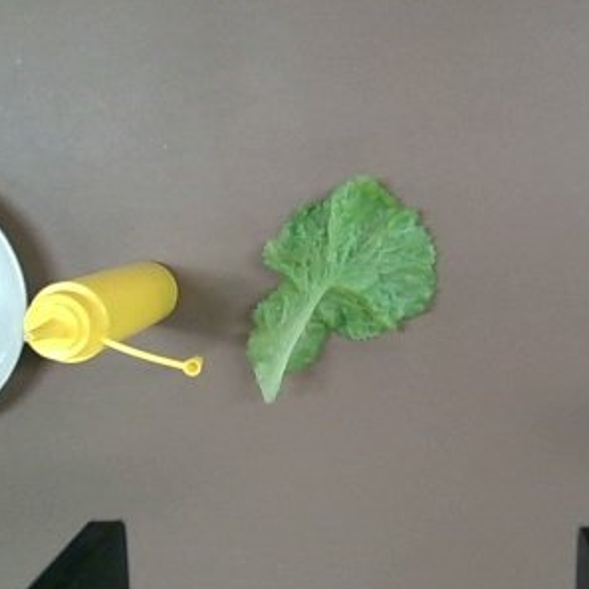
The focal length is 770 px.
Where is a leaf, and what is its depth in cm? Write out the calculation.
Position in the image: (353, 256)
Edges: (255, 323), (421, 225)
Size in the image = sqrt((421 - 255)^2 + (323 - 225)^2) = 193 px
Physical size ≈ 14.2 cm
Distance = focal length * physical size / size in the image = 770 * 14.2 / 193 = 56.7 cm
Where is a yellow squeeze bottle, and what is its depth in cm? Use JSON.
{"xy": [84, 316], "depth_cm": 43.4}
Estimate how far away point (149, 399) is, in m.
0.59
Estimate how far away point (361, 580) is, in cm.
60.6
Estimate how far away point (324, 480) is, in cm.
59.7
